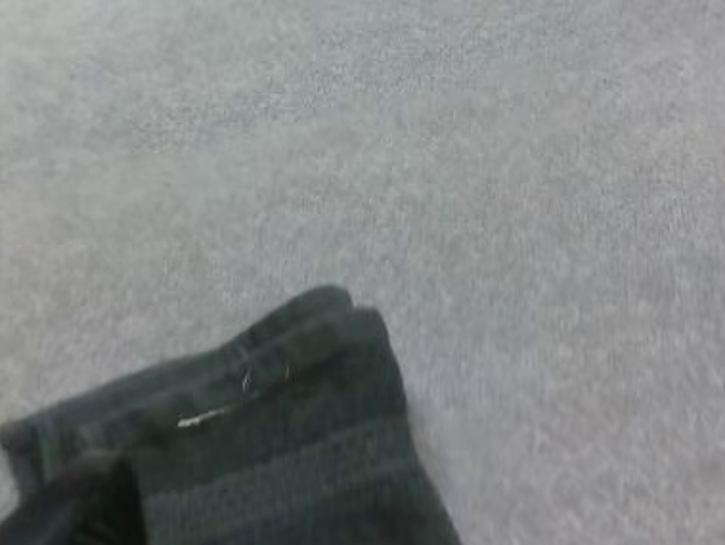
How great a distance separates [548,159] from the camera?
1.615ft

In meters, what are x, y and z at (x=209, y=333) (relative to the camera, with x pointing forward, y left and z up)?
(0.477, 0.062, -0.025)

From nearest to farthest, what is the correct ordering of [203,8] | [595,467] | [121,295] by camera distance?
[595,467]
[121,295]
[203,8]

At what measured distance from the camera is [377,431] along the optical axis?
413 millimetres

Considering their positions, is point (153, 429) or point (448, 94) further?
point (448, 94)

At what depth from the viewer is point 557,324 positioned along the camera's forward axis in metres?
0.45

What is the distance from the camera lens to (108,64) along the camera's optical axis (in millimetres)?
561

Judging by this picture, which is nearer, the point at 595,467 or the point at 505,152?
the point at 595,467

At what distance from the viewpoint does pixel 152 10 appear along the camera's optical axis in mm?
575

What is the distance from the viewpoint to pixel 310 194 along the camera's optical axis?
1.652ft

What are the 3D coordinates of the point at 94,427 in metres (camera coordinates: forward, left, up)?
(0.442, 0.100, -0.058)

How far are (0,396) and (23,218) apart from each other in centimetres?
8.6

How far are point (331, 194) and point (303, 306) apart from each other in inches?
3.11

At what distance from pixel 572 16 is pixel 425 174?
107 mm

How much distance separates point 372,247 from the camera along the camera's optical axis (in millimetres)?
484

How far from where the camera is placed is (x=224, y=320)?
47.9 centimetres

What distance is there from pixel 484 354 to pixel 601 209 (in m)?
0.08

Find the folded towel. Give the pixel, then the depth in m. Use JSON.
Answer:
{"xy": [284, 523], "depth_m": 0.408}
